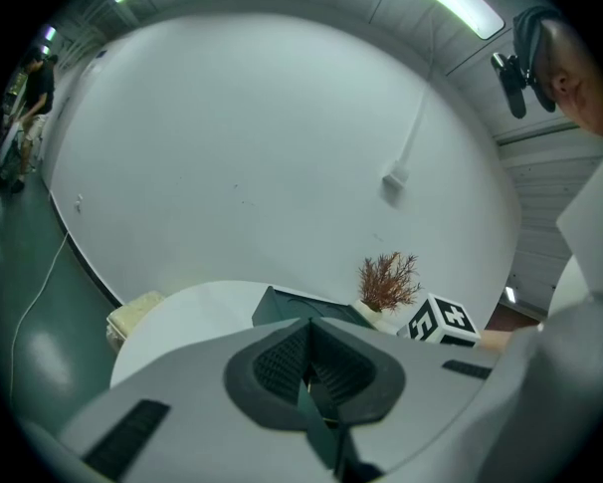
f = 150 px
The range from the camera to point (320, 235) is 546 mm.
Looking through the camera, point (274, 110) is about 475 mm away.
Point (216, 321) has a depth from the camera of 213 mm.
With point (317, 321) set to zero depth, point (240, 171) sits at 402 mm.
The estimated depth of point (174, 256) from the camera is 512 mm.
Point (272, 135) lies at roughly 491 mm from the camera.
